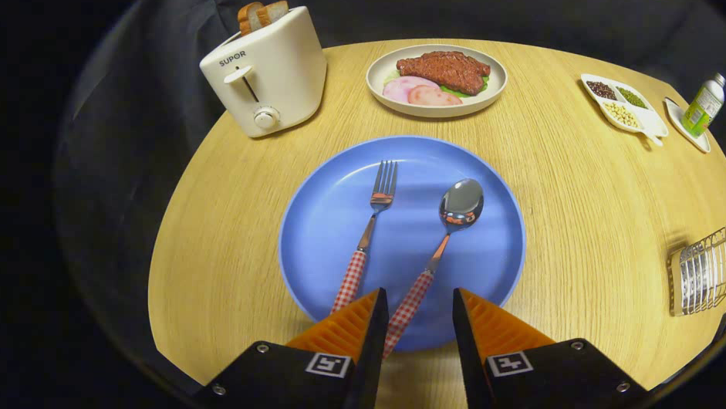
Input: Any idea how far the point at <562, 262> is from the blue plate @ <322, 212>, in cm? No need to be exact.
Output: Around 24 centimeters
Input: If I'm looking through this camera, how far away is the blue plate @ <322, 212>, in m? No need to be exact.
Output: Around 0.25 meters
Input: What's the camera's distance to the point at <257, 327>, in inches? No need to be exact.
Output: Around 8 inches
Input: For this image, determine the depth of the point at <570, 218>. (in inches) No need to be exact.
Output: Around 7 inches
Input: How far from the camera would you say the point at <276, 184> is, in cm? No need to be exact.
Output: Around 30 centimeters
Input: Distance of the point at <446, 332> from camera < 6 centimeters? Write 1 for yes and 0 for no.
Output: 0
